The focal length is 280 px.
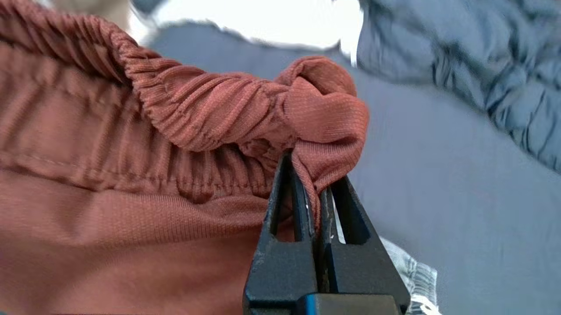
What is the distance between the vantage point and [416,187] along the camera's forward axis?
58.9cm

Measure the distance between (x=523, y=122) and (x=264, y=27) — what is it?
0.65 meters

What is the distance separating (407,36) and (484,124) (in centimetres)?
29.2

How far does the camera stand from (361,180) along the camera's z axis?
579 mm

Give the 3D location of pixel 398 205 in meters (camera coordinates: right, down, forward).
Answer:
(0.235, 0.097, 0.563)

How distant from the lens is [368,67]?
0.71 metres

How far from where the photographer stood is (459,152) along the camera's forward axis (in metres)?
0.65

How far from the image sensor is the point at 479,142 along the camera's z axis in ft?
2.18

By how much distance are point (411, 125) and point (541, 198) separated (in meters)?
0.33

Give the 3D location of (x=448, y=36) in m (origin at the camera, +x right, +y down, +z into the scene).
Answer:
(0.389, -0.283, 0.649)

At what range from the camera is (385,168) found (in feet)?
1.97

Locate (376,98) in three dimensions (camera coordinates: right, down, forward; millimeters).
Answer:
(232, -147, 691)

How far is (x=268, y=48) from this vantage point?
702mm

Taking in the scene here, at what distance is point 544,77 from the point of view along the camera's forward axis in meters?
0.69

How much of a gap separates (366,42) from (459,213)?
456 mm

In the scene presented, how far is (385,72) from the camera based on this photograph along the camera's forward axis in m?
0.71

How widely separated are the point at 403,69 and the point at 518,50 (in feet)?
0.92

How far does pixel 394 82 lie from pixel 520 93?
0.941 feet
